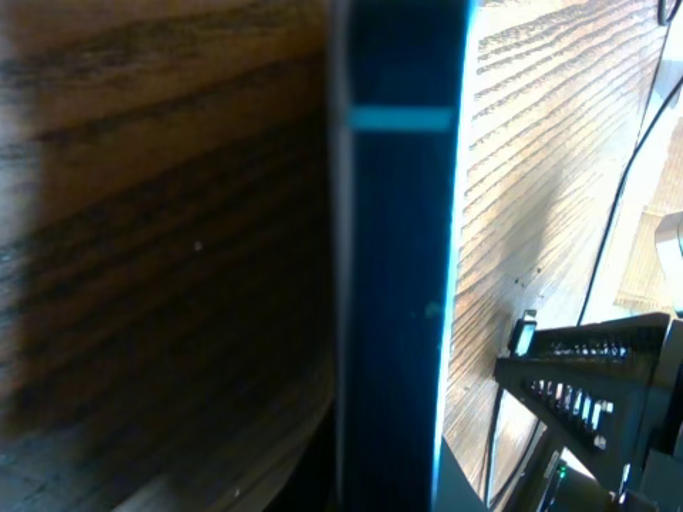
Distance of pixel (666, 36) from the lens? Give it in cm. Round it. Just the number.
41
For pixel (646, 66) and pixel (236, 80), how much farther from the camera is the first? Give it in cm. Round it. Just the number.
30
Would you say pixel (305, 330) is behind pixel (83, 491), depth-wise, from the camera's view? Answer yes or no.
yes
depth from camera for pixel (670, 475)
Give it in cm. Round it. Just the number.
17
Give me the range from the camera to pixel (475, 172). Give it in cm. Round it. Just the number.
15
dist pixel (646, 66) to pixel (666, 36)? Give it in cm. Round it. Just the number.
7
